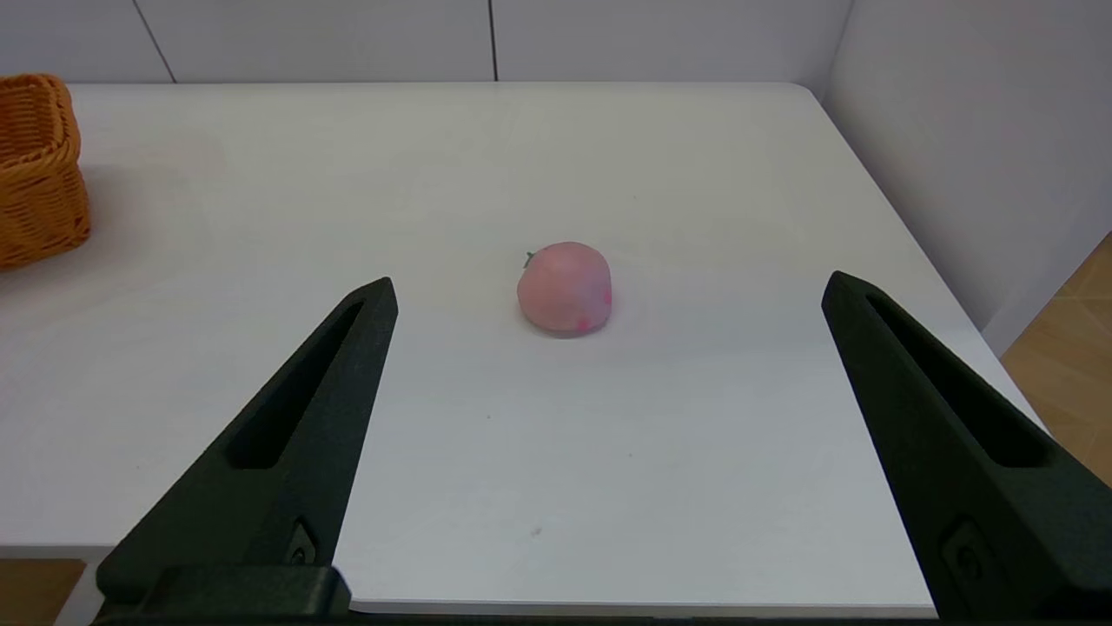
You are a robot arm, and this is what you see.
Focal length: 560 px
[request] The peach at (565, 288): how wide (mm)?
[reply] about 61 mm
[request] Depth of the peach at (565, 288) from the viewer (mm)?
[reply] about 340 mm
